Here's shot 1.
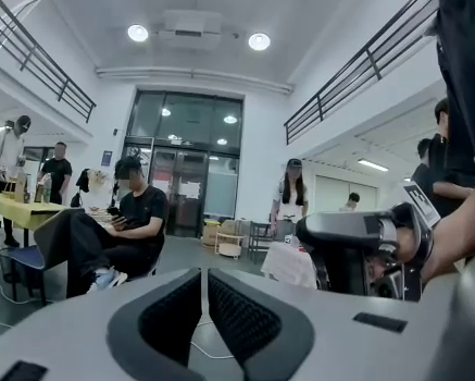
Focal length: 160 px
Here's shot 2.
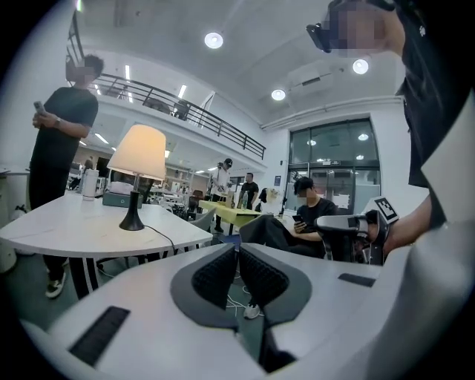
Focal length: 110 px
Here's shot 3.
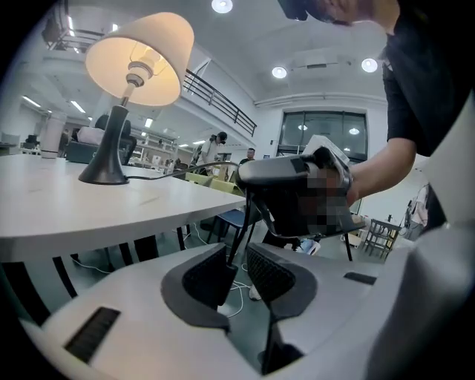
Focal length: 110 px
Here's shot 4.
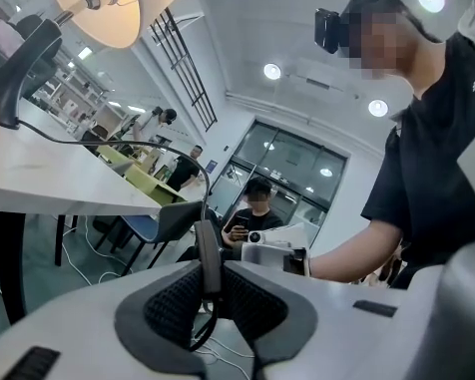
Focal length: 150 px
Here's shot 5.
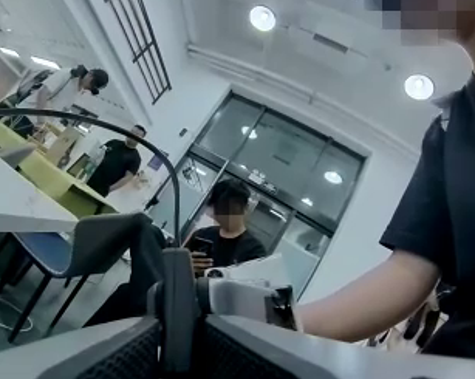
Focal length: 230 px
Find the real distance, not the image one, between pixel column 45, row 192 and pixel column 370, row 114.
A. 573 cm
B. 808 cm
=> A.
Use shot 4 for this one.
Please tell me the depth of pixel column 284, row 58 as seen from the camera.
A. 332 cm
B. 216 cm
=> A.
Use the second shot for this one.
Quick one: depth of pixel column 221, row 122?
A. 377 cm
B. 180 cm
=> A.
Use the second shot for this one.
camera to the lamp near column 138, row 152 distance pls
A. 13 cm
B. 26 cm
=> B.
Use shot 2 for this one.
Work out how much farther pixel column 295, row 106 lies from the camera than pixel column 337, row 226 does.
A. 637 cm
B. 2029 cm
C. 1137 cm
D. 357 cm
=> D.
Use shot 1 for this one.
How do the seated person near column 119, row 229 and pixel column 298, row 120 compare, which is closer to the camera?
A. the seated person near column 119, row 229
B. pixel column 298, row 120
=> A.
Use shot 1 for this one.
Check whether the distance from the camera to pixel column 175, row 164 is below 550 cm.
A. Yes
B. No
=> A.
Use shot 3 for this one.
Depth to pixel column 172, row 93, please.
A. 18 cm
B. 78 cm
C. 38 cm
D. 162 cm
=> A.
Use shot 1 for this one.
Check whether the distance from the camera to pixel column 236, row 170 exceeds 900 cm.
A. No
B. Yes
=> A.
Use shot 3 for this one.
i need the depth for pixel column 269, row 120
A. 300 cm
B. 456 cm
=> B.
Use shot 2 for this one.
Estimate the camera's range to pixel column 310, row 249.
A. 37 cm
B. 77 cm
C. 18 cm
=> B.
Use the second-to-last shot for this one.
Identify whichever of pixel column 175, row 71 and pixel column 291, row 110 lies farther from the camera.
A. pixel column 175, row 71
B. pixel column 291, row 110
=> B.
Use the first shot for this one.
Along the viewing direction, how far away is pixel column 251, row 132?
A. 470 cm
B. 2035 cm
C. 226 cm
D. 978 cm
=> A.
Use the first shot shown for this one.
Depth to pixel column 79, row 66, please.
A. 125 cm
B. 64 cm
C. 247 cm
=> C.
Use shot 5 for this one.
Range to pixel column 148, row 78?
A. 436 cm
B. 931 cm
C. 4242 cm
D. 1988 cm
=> A.
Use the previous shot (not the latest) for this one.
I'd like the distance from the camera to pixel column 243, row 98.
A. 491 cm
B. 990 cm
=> A.
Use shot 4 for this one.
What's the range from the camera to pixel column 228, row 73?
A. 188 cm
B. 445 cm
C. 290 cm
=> B.
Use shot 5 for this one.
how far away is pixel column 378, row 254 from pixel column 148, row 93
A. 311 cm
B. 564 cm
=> B.
